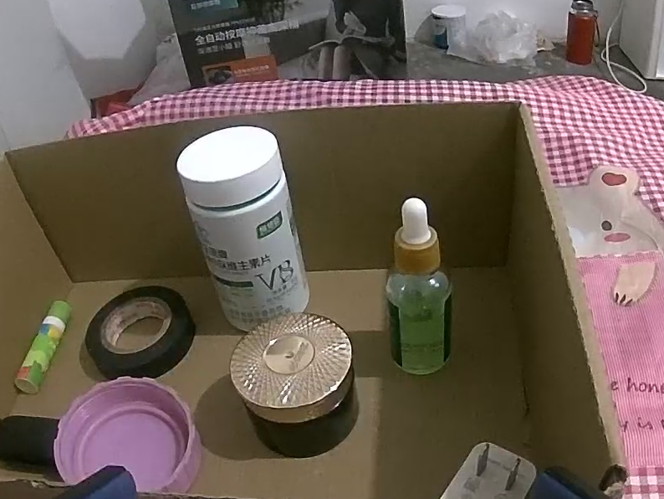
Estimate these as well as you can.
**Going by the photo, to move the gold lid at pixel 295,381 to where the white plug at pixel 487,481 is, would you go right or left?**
Right

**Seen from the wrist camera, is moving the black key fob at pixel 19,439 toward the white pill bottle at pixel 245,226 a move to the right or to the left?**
Right

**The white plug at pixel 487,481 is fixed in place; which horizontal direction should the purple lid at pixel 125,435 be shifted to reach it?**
Right

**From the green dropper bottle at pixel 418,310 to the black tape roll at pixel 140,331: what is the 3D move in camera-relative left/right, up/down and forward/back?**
16.0 cm left, then 1.0 cm down, then 7.8 cm forward

